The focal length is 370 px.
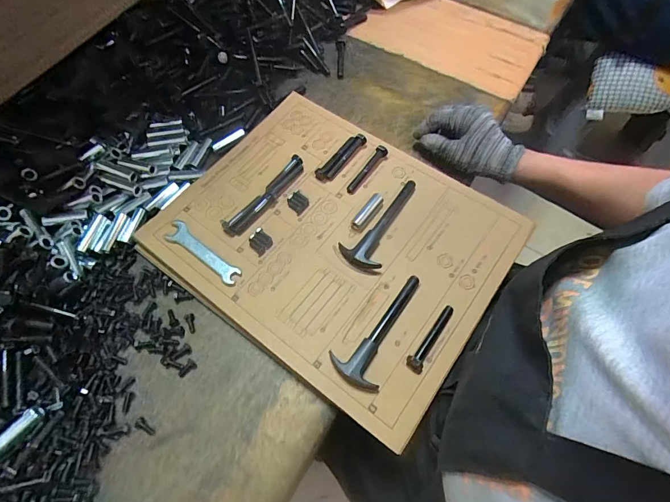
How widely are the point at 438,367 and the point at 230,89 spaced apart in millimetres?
432

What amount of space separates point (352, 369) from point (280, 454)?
0.351ft

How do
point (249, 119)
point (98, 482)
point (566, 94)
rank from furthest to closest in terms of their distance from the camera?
point (566, 94), point (249, 119), point (98, 482)

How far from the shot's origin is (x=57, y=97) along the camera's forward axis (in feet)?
1.490

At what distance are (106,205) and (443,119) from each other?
415 millimetres

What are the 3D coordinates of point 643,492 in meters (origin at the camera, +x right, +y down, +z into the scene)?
(0.123, 0.096, 0.144)

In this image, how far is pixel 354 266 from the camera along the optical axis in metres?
0.405

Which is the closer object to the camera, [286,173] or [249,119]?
[286,173]

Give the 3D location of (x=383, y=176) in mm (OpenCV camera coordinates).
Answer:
(59, -91, 453)

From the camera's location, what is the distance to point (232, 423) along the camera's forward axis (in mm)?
364

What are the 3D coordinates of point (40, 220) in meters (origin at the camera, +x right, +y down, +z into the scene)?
(-0.329, -0.034, 0.414)

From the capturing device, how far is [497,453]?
0.210 m

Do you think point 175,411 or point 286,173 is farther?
point 286,173

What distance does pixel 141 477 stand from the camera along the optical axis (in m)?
0.339

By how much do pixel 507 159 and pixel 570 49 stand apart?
3.088 feet

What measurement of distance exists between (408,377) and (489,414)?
132mm

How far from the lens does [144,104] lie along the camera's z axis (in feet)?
1.589

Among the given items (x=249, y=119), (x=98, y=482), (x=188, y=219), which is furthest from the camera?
(x=249, y=119)

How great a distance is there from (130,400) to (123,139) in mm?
319

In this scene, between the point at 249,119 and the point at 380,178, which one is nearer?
the point at 380,178

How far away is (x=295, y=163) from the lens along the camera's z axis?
1.471 feet

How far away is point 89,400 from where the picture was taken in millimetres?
351

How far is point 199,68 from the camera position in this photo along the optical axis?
0.487 m
